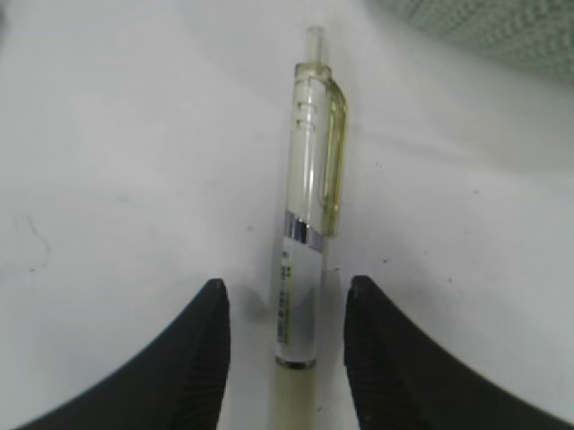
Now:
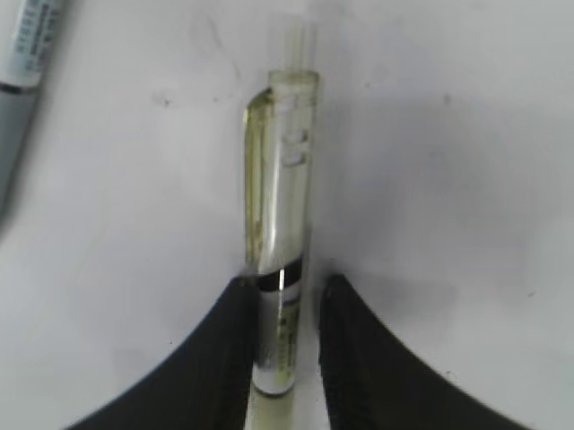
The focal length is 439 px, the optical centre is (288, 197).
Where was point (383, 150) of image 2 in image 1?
[163, 293]
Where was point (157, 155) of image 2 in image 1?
out of view
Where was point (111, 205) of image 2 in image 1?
out of view
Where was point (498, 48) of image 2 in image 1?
[227, 210]
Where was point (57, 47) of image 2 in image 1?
out of view
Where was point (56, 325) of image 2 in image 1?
out of view
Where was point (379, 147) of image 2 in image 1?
[160, 291]
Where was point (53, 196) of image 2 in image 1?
out of view
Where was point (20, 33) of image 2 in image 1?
out of view
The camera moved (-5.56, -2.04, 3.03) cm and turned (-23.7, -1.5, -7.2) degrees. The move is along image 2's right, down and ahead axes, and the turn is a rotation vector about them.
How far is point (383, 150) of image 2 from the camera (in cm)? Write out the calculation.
In image 1: (163, 293)
Lens distortion: small
With the camera's turn undone = (163, 293) rotated by (23.7, 1.5, 7.2) degrees = (176, 93)
Disparity in x = 176 - 383 = -207 px
Pixels from centre = 176 - 288 = -112 px
Depth = (focal length * move right - pixels from centre * move ahead) / disparity = (439 * (-5.56) - (-112) * 3.03) / (-207) = (-2440.84 - (-339.36)) / (-207) = -2101.48 / (-207) = 10.2 cm
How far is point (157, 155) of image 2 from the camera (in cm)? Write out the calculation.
In image 1: out of view, so can't triangulate
Depth: about 10.6 cm
